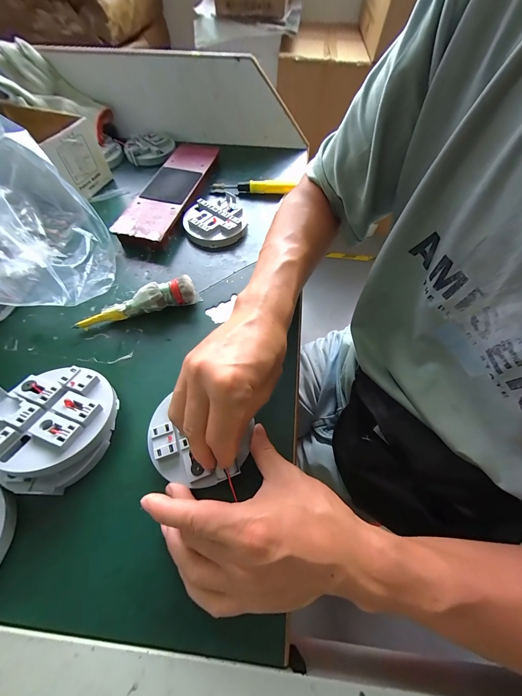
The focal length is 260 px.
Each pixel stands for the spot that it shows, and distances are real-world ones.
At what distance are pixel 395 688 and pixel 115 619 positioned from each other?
0.213 m

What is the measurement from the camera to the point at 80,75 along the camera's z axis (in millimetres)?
543

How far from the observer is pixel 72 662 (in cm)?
18.7

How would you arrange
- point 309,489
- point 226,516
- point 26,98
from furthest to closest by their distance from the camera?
point 26,98 > point 309,489 > point 226,516

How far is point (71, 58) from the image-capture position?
1.633 ft

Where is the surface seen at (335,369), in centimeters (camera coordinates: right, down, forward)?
(12.5, 3.5, 43.6)

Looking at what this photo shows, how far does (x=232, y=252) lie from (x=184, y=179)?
0.619 feet

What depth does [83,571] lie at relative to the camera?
21.9 centimetres

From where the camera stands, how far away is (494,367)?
210 mm

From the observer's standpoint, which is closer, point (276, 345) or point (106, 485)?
point (276, 345)

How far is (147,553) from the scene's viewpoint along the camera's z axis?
235 mm

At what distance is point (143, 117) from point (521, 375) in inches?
33.59

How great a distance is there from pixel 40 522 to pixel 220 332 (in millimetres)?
232

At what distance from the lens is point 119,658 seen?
18.9cm

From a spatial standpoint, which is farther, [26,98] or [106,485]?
[26,98]

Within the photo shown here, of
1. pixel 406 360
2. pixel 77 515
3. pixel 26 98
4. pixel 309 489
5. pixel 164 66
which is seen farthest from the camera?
pixel 164 66

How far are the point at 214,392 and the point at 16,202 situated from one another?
471 mm

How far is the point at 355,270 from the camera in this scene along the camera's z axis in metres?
0.795

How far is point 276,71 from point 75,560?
65.08 inches

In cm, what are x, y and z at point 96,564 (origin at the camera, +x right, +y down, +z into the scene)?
(-14.1, 18.6, 22.2)

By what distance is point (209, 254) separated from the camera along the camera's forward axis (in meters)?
0.405

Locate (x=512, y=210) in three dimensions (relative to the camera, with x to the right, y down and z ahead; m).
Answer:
(0.153, -0.083, 0.157)

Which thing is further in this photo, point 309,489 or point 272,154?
point 272,154
